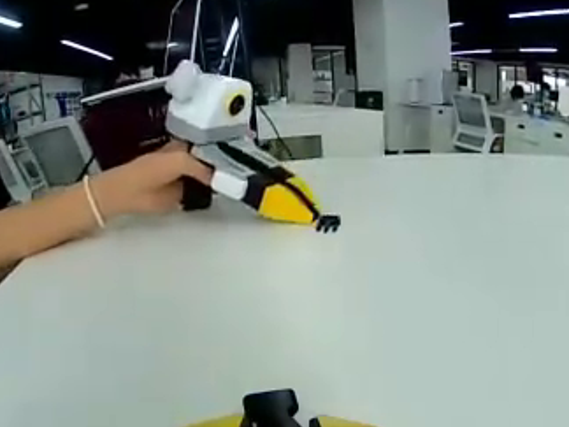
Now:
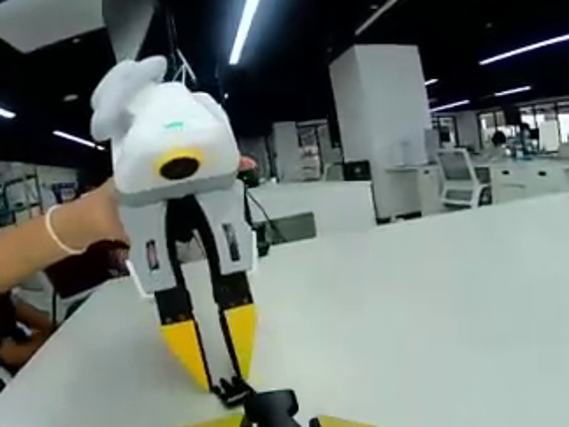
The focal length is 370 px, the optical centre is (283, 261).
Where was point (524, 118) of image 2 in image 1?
[545, 78]
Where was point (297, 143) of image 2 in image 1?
[311, 66]
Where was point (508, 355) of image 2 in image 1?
[519, 306]
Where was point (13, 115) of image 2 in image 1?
[19, 24]
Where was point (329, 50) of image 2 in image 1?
out of view
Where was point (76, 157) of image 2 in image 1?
[84, 66]
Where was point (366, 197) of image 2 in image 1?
[376, 127]
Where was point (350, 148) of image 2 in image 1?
[365, 77]
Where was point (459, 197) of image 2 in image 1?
[470, 142]
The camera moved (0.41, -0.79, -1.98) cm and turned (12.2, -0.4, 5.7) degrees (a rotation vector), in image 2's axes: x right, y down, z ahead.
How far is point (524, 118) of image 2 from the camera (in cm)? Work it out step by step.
Same point in image 1: (545, 78)
Lens distortion: too large to triangulate
Depth by eye ~ 464.7 cm
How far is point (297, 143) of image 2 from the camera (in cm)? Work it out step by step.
Same point in image 1: (311, 66)
Lens distortion: too large to triangulate
Depth by eye ~ 580.7 cm
